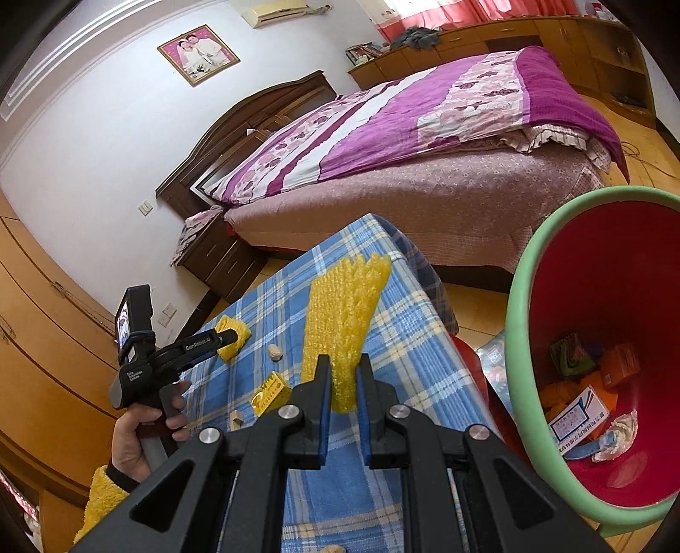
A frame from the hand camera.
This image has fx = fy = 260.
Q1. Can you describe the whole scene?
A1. A gripper holds a yellow foam net over a cloth-covered table in a bedroom, with a few small items on the table and a green-rimmed bin with a red inside on the right. On the left, a hand in a yellow sleeve holds a second handheld gripper. Behind them are a bed with purple and white bedding, a dark nightstand, wooden cabinets and a framed portrait on the wall.

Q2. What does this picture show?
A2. A handheld gripper is holding a piece of yellow foam netting above a table in a bedroom, next to an open bin with trash in it.

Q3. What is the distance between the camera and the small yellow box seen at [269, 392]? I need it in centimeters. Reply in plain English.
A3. Its depth is about 22.3 cm.

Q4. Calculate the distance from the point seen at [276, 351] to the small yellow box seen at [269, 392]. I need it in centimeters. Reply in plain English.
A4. 5.7 cm

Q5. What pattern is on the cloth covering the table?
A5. It has a blue plaid pattern with white and yellowish lines.

